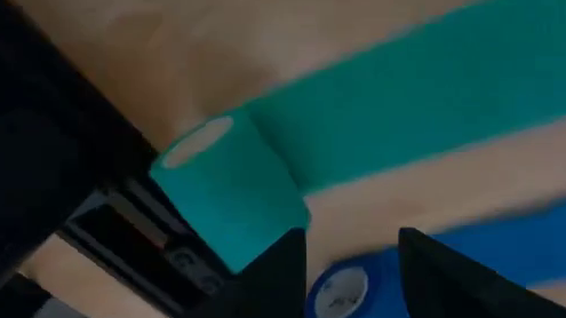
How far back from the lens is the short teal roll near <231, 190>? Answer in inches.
5.2

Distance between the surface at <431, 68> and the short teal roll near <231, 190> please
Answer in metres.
0.080

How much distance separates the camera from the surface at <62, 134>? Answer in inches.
5.7

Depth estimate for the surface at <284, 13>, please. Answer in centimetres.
12.3

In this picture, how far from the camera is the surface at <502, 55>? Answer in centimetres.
11.4

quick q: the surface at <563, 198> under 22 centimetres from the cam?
Yes.

